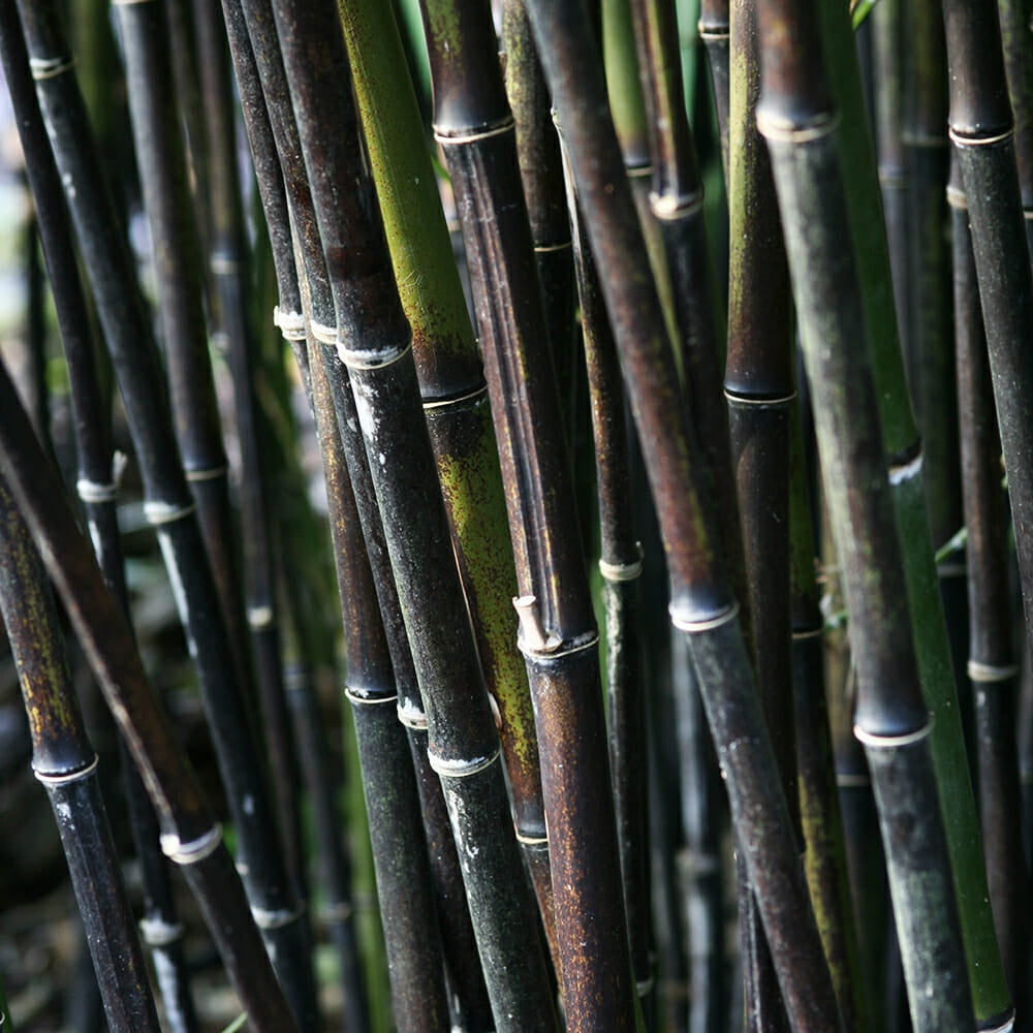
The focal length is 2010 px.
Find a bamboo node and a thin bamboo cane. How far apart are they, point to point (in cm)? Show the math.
Bamboo node: pixel (795, 130), depth ≈ 62.1 cm
Thin bamboo cane: pixel (618, 616), depth ≈ 89.3 cm
Offset across the image ≈ 16.9 cm
Depth offset = 89.3 − 62.1 = 27.2 cm
Straight-line distance = √(offset across the image² + depth offset²) = √(16.9² + 27.2²) = 32.0 cm
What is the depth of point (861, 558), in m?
0.66
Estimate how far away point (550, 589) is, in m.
0.75
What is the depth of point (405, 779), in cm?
87.7
